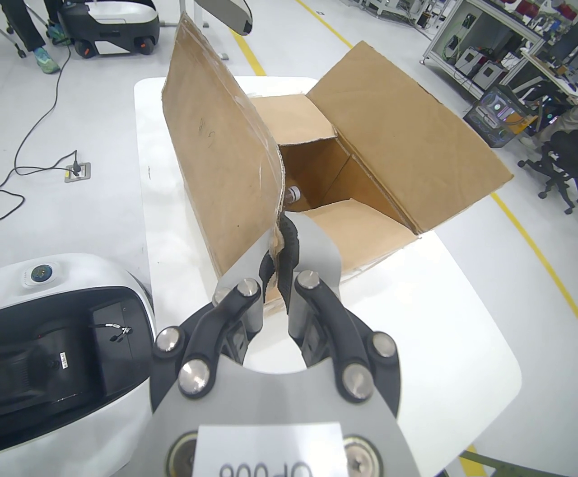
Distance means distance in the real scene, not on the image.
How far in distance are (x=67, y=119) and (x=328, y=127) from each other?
1650mm

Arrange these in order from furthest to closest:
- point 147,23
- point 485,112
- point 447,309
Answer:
point 485,112
point 147,23
point 447,309

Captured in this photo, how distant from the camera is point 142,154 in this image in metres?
0.45

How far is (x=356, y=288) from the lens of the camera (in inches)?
15.46

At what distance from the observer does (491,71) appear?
7.045 ft

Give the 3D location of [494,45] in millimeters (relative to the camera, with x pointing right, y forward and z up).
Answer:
(2631, 2274, 2270)

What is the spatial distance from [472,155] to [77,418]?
2.688ft

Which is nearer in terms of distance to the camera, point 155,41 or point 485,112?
point 155,41

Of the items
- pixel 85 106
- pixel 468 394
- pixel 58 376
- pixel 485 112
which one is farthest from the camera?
pixel 485 112

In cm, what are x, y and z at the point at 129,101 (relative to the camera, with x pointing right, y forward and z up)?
(-98.4, 135.5, 83.9)

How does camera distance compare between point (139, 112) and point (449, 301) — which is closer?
point (449, 301)

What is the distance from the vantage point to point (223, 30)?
213.7cm

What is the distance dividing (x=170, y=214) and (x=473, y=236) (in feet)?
5.93

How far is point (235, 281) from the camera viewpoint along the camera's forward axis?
9.2 cm

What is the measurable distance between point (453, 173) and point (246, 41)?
2.68 meters

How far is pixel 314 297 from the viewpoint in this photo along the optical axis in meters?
0.08

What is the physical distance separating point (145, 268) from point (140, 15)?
1.81 m

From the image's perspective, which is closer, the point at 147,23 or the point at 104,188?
the point at 104,188

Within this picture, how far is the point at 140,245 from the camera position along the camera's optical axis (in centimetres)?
92.9

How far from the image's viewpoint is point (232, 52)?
1935mm

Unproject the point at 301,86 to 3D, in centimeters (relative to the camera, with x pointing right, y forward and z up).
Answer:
(6.9, 70.3, 47.7)

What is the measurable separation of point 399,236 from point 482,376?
0.34 metres

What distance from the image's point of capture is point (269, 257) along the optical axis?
0.349 ft
